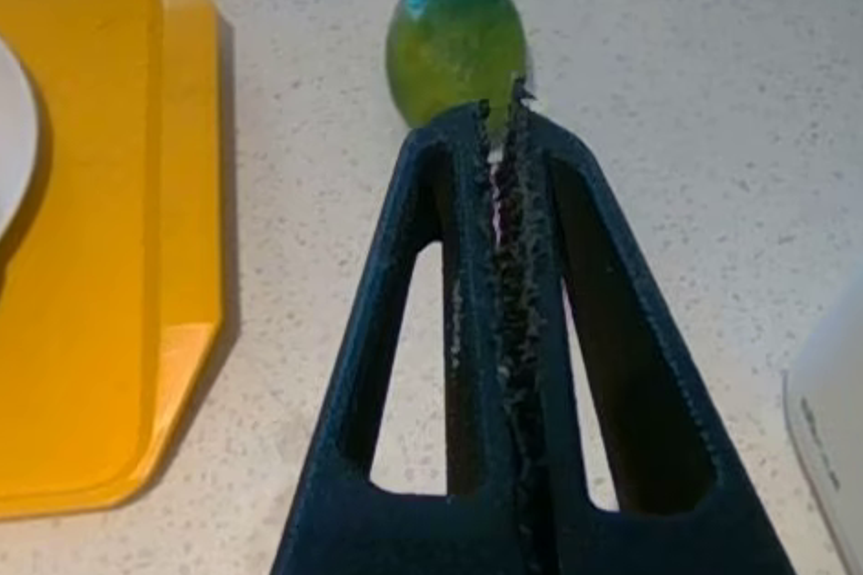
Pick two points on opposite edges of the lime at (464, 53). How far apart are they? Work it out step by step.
Real size: about 6.5 cm
Opposite edges: (384, 40), (531, 64)
Apparent size = sqrt((531 - 384)^2 + (64 - 40)^2) = 149 px
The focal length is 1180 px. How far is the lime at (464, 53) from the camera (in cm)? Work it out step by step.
Distance from the camera = focal length * real size / apparent size = 1180 * 6.5 / 149 = 51.5 cm
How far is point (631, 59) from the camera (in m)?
0.57
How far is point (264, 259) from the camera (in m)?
0.52
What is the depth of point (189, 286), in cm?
48.5
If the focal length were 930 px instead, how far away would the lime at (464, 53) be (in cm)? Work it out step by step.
Distance from the camera = focal length * real size / apparent size = 930 * 6.5 / 149 = 40.6 cm
